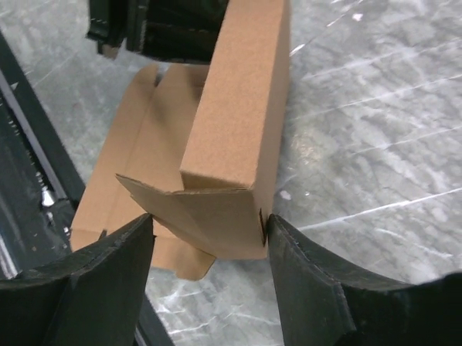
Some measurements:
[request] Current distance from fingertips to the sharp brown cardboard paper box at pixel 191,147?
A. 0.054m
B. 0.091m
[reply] A.
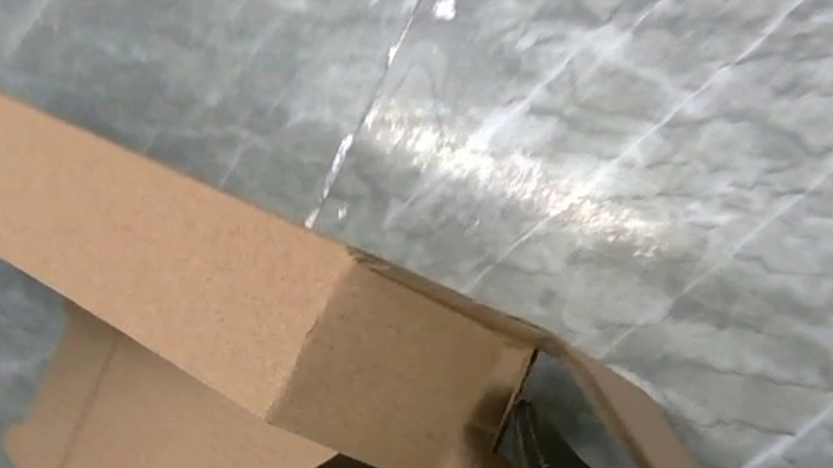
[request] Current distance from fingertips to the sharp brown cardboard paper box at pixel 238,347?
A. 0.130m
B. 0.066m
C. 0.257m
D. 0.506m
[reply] B.
